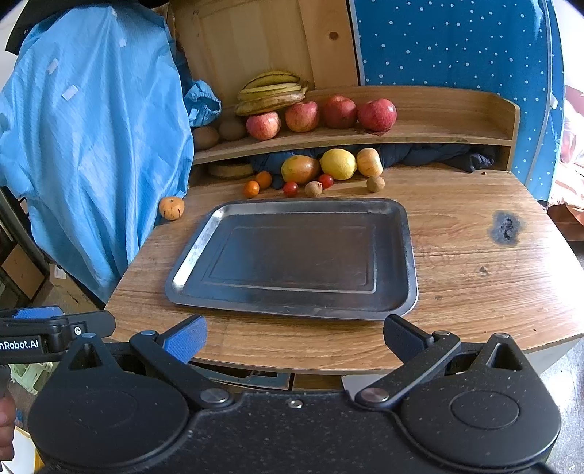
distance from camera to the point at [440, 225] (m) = 0.33
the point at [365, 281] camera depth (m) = 0.30
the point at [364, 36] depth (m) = 0.37
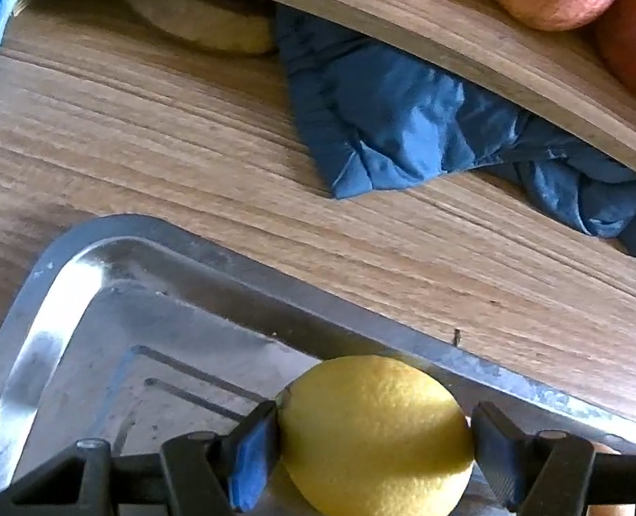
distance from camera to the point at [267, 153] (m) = 0.22
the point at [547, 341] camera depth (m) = 0.21
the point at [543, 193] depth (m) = 0.24
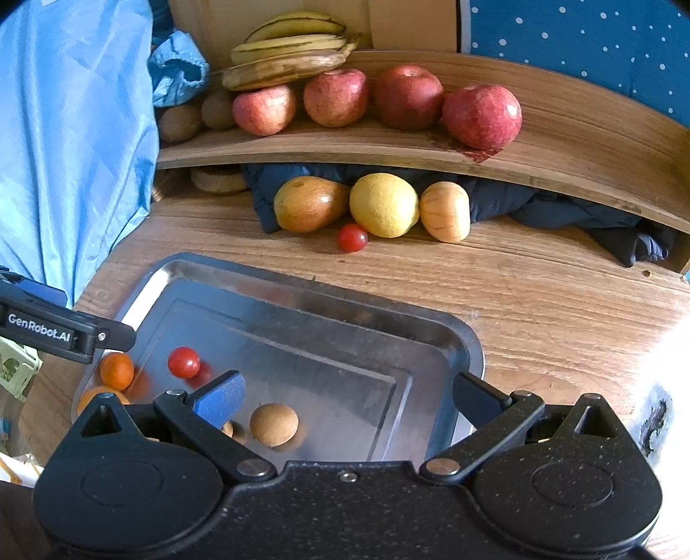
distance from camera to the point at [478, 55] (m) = 0.23
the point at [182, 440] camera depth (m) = 0.07
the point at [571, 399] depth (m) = 0.17
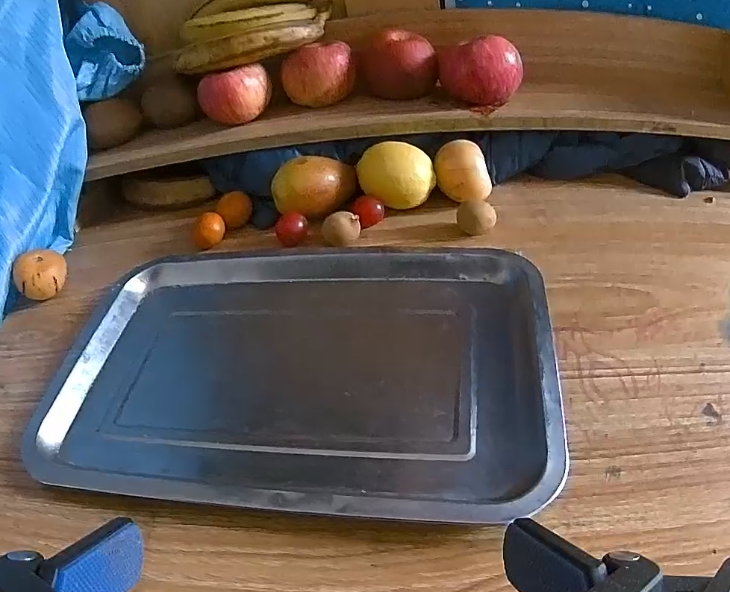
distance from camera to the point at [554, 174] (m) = 0.46
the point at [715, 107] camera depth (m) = 0.42
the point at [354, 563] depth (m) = 0.22
